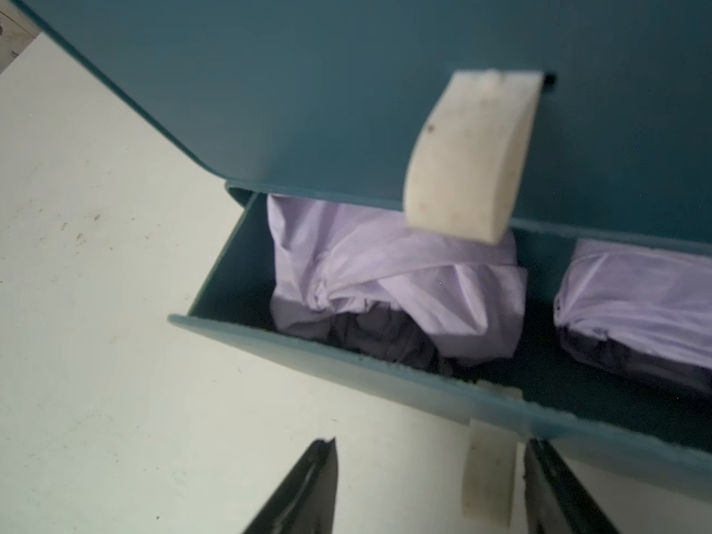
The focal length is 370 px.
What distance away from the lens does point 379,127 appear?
0.07m

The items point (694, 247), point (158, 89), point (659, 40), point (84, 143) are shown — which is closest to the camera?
point (659, 40)

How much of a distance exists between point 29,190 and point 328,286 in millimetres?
320

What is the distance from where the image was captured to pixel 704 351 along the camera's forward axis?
0.275 ft

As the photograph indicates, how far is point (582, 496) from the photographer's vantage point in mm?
68

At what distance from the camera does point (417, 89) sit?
58mm

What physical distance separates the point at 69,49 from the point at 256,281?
0.235 feet

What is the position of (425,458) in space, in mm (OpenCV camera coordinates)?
(26, 65, 136)

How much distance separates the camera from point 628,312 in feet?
0.30

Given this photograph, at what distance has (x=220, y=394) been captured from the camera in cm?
18.3

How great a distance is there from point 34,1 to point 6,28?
59.5 centimetres

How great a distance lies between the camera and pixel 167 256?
237mm

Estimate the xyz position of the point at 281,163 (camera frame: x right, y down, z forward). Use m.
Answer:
(-0.017, -0.024, 0.095)

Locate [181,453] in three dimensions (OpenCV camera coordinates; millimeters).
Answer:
(-72, 74, 179)

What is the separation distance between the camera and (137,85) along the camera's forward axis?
0.09 meters

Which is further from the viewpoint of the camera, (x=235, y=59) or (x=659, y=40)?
(x=235, y=59)

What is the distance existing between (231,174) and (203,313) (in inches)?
1.63

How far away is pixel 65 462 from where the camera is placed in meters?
0.20

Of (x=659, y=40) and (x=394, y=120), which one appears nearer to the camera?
(x=659, y=40)

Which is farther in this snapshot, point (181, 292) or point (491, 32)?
point (181, 292)

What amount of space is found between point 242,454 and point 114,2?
0.490 feet

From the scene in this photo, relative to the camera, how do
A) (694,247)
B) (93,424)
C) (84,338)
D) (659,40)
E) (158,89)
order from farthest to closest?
(84,338) → (93,424) → (158,89) → (694,247) → (659,40)

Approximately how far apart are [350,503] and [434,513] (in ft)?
0.10
